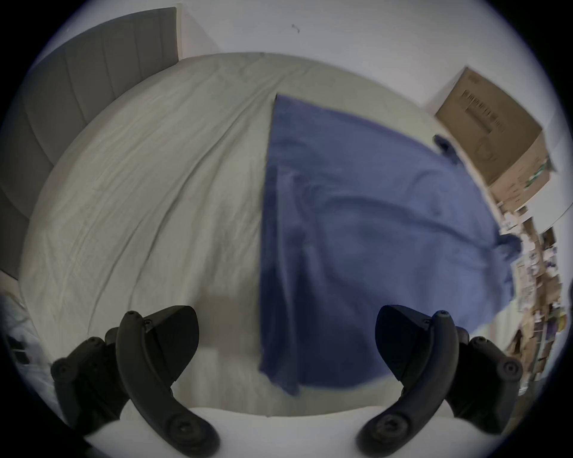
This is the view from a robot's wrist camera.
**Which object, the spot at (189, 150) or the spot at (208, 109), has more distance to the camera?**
the spot at (208, 109)

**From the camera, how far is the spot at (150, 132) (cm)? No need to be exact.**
14 centimetres

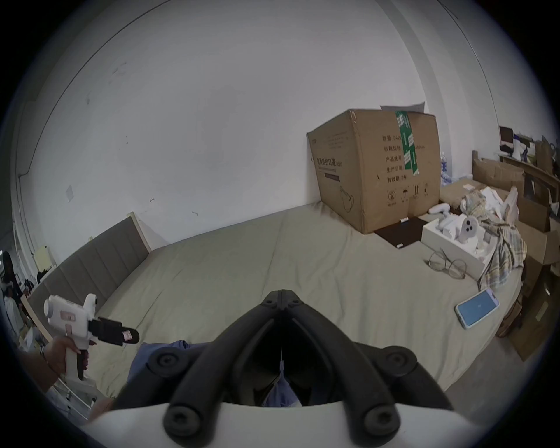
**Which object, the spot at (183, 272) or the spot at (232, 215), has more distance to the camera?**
the spot at (232, 215)

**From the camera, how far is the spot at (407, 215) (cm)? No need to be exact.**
61 centimetres

